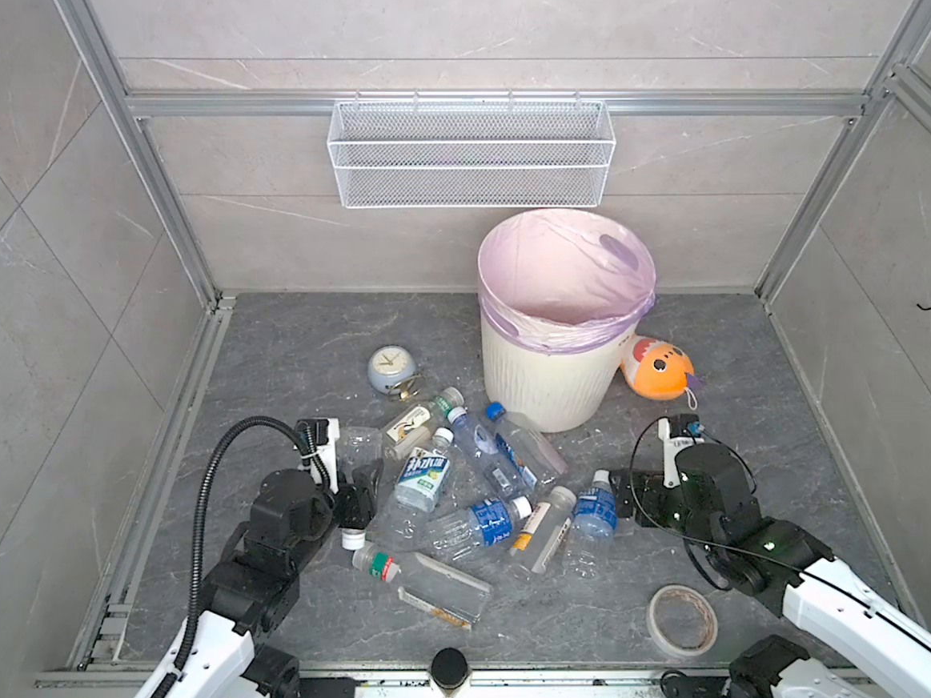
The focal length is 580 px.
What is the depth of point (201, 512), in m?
0.55
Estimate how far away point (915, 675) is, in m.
0.46
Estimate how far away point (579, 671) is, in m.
0.79
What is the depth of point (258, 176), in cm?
105.2
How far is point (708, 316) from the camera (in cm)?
119.7
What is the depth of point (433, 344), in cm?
114.7
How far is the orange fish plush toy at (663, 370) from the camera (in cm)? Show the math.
Edges: (655, 399), (671, 342)
Actual size ≈ 10.3 cm
Size in the image = sqrt((671 - 655)^2 + (399 - 342)^2) = 59 px
Distance from the camera = focal length * actual size / size in the image = 580 * 10.3 / 59 = 101.3 cm
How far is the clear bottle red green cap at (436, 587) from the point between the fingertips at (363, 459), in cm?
22.3
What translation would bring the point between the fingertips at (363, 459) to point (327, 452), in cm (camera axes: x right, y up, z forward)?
-2.8, 2.8, -9.7
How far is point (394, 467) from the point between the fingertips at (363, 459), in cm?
16.4
